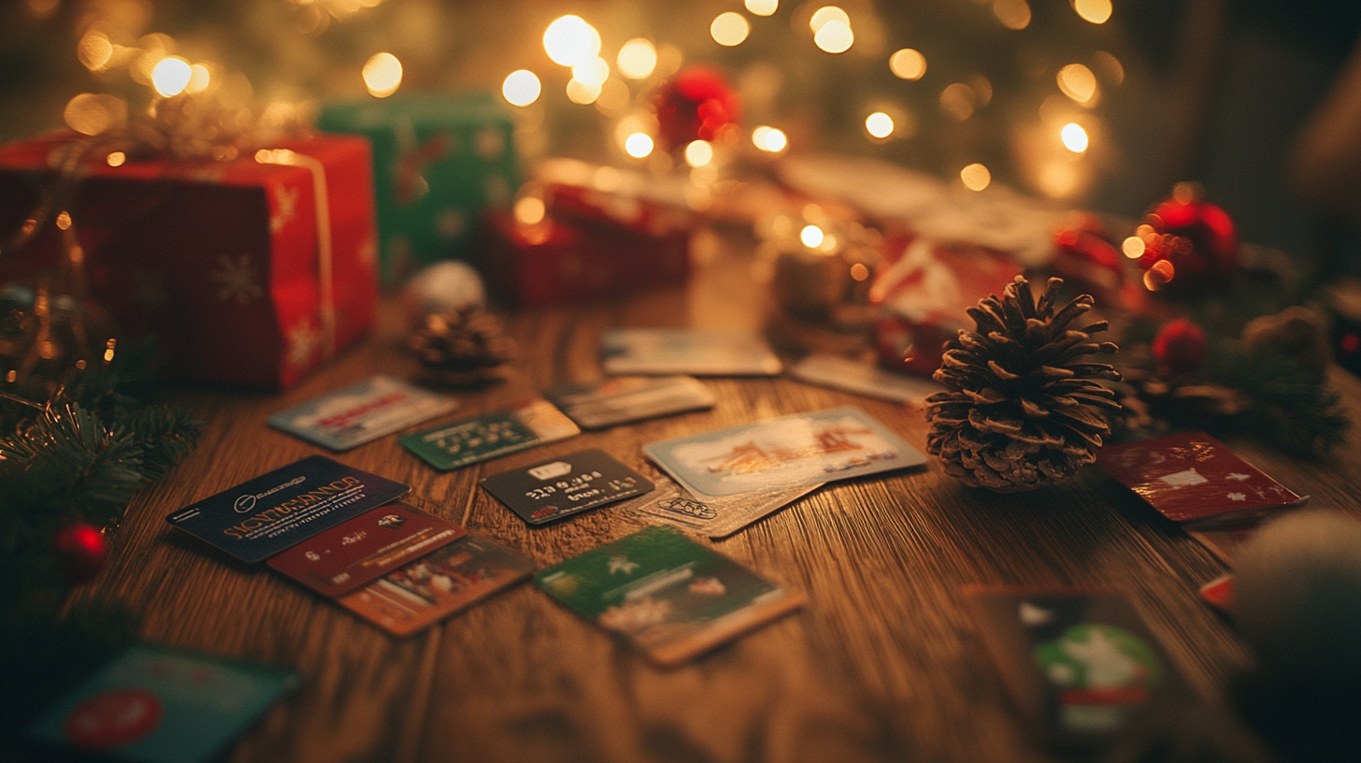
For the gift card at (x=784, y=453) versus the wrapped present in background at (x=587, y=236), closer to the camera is the gift card.
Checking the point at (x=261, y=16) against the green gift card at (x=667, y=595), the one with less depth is the green gift card at (x=667, y=595).
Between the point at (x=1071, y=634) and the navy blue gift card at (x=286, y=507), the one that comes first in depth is the point at (x=1071, y=634).
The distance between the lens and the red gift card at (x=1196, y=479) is 29.6 cm.
